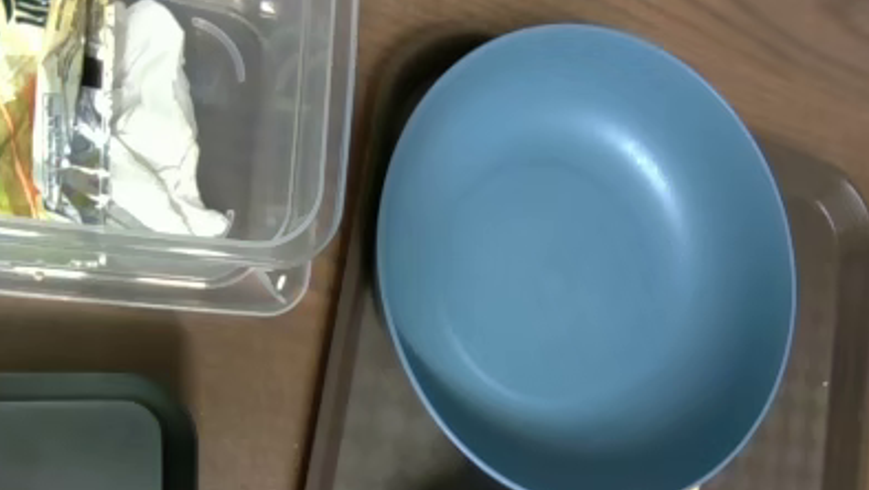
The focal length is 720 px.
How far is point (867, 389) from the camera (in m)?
0.386
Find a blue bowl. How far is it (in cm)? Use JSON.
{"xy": [585, 243], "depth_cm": 34.5}
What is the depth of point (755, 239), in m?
0.332
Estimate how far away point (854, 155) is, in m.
0.417
